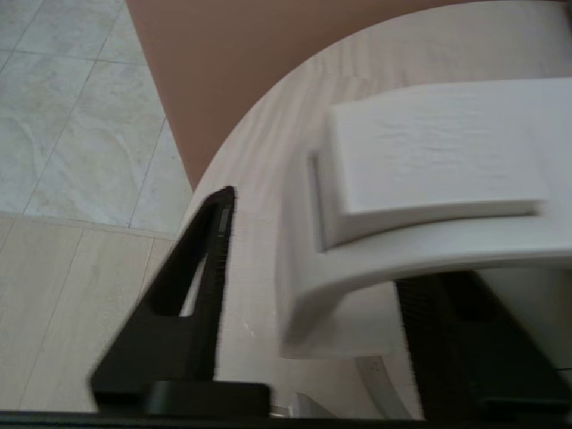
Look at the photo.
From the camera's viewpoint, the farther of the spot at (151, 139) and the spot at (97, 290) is the spot at (151, 139).
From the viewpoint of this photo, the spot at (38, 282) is 992 mm away.
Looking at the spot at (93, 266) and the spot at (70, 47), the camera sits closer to the spot at (93, 266).
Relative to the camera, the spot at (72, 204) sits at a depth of 1093 mm.
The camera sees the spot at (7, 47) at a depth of 1369 mm.
